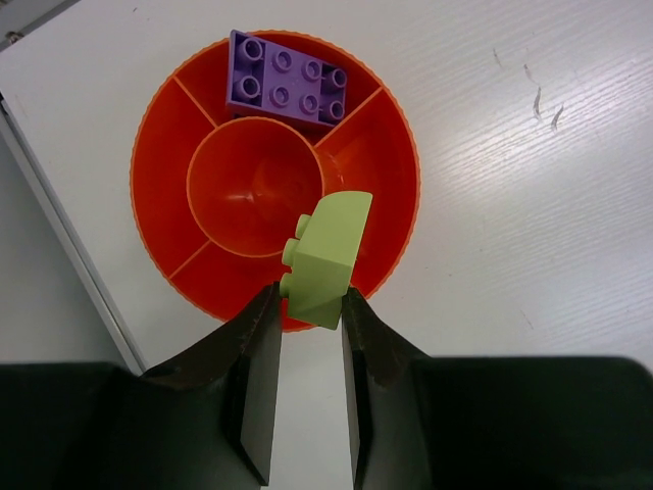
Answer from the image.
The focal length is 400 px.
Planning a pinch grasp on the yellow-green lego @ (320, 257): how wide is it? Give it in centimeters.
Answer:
2.5 cm
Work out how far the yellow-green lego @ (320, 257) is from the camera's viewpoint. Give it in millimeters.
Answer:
134 mm
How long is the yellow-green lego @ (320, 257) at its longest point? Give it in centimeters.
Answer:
4.9 cm
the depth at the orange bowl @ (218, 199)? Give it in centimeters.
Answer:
20.9 cm
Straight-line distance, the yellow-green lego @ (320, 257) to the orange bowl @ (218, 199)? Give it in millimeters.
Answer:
97 mm
